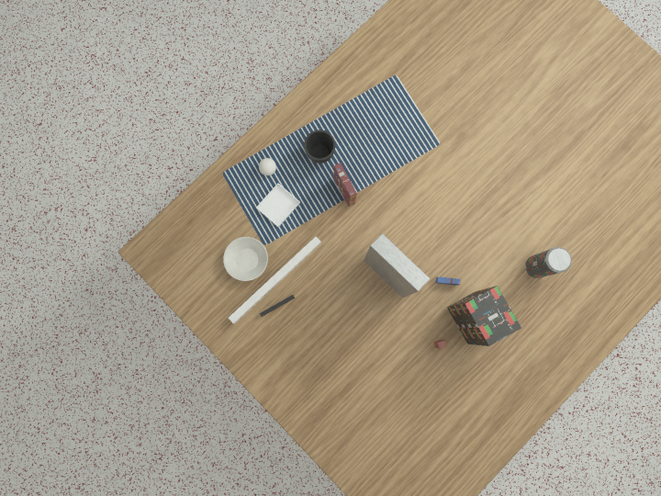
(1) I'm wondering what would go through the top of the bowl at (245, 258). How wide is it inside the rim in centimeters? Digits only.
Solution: 9.5
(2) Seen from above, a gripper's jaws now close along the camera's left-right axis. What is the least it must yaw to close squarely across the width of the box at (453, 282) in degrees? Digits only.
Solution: 84
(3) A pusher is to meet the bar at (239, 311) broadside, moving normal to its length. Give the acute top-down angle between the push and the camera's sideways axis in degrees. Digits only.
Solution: 47
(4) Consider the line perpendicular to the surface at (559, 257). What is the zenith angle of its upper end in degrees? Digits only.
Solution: 0
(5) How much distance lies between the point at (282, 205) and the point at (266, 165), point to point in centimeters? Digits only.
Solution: 9.7
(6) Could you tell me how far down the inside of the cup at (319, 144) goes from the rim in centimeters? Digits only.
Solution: 5.8
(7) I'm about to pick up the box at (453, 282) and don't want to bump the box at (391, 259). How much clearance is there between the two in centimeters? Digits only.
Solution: 5.2
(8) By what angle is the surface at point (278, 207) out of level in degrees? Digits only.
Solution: 0
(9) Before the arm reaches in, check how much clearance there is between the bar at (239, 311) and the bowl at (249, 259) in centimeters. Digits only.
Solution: 2.1
